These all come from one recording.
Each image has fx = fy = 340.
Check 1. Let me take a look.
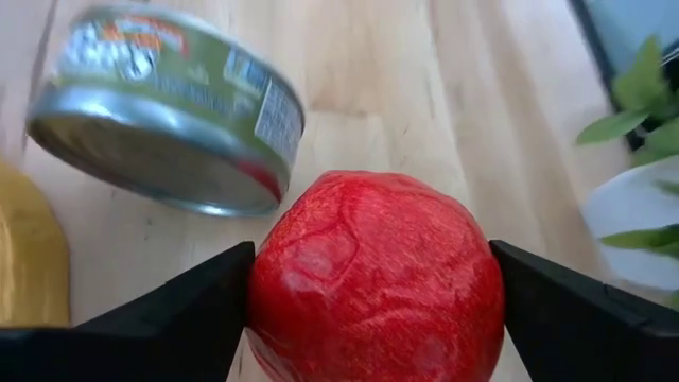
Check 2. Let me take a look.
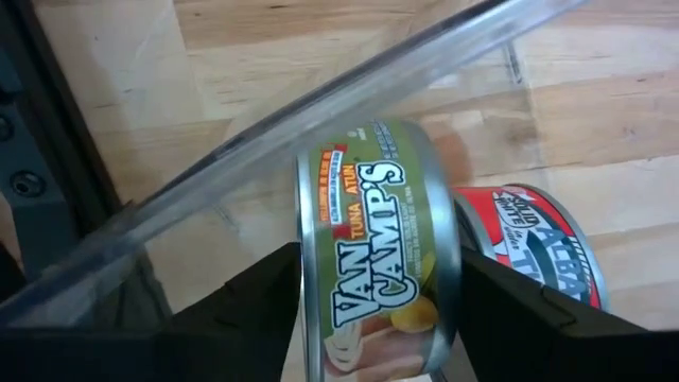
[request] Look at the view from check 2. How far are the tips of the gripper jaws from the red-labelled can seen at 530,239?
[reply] approximately 4.7 cm
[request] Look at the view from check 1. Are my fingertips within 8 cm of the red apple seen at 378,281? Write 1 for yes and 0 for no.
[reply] 1
